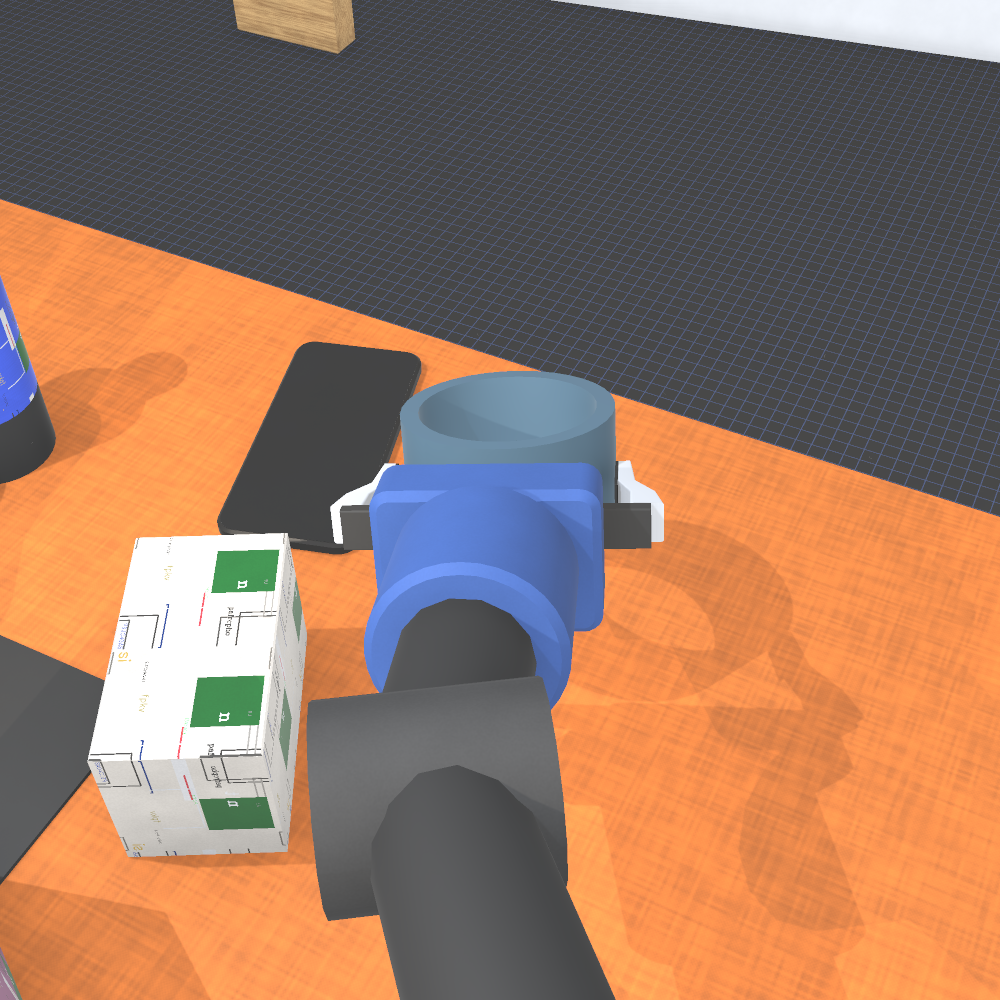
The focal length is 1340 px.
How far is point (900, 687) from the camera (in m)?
0.627
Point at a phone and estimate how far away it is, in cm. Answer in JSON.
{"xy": [320, 442], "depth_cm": 73.8}
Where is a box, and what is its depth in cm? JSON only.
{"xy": [203, 697], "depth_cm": 53.8}
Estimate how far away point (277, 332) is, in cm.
81.9
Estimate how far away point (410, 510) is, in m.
0.483
